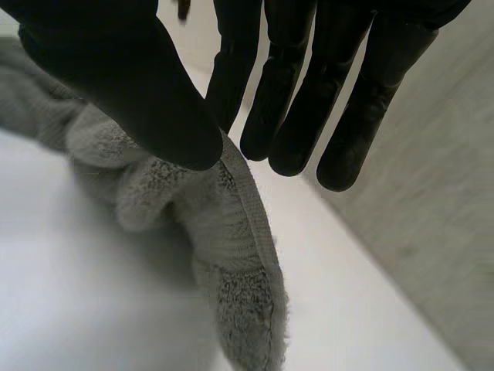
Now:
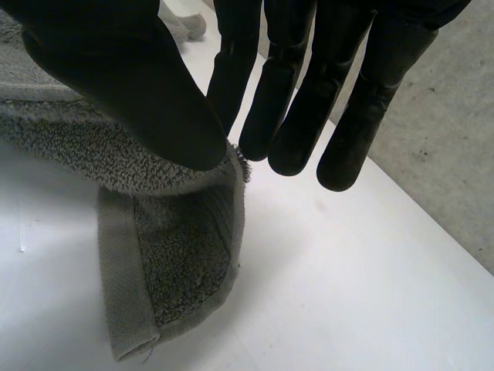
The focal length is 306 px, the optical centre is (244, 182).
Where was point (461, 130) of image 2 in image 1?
[441, 235]
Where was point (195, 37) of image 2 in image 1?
hidden
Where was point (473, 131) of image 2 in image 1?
[451, 237]
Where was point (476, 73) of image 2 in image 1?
[453, 188]
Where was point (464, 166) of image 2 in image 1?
[443, 268]
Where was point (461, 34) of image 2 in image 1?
[441, 154]
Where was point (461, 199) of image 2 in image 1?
[441, 298]
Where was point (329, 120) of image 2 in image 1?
[328, 208]
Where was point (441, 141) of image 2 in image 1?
[424, 242]
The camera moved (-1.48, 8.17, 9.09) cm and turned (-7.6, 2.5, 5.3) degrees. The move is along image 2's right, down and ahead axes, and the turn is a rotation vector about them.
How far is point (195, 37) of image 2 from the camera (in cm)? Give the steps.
In image 1: hidden, so can't triangulate
Depth by eye ≈ 55.5 cm
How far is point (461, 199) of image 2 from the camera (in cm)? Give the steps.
In image 1: (441, 298)
Lens distortion: small
With the camera's turn undone = (441, 298) rotated by (7.6, -2.5, -5.3) degrees = (423, 235)
Parallax in x = 423 − 461 = -38 px
Pixels from centre = 423 − 244 = 179 px
Depth = (focal length × move right − pixels from centre × move ahead) / parallax = (306 × (-1.48) − 179 × 9.09) / (-38) = (-452.88 − 1627.11) / (-38) = -2079.99 / (-38) = 54.7 cm
